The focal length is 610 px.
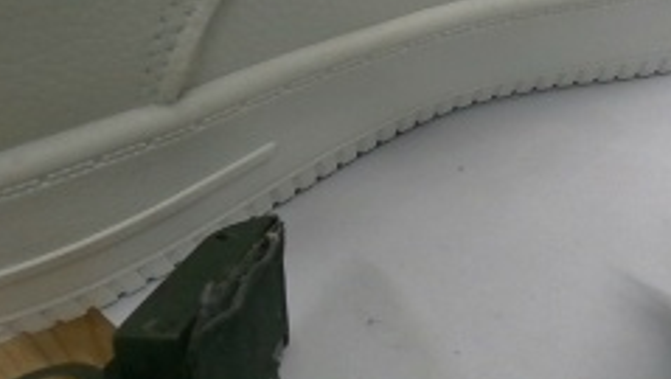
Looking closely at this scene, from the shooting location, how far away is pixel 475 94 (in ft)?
0.431

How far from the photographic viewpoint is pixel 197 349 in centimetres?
6.3

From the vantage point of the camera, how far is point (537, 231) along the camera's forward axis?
11.5cm

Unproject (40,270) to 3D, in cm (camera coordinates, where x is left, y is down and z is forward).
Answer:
(4.8, 1.4, 10.9)

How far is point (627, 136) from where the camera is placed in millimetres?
128

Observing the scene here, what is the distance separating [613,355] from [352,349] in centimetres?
4.5

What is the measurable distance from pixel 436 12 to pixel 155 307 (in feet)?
0.235

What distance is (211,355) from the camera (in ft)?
0.214

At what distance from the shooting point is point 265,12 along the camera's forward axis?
0.098 meters

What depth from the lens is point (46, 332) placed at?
122 millimetres

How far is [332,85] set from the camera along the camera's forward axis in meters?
0.114

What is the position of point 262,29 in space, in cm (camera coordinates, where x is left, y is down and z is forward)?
(1.1, -2.5, 10.0)

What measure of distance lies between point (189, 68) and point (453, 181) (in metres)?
0.057

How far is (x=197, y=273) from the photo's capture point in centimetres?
7.6

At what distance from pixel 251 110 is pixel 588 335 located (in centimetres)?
7.0

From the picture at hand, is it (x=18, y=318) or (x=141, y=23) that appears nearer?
(x=141, y=23)

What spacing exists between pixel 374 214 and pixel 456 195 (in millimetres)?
17

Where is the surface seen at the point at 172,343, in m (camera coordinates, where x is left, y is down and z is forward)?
(0.015, 0.015, 0.062)

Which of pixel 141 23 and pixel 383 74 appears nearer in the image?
pixel 141 23

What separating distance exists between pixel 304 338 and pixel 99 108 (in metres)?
0.049
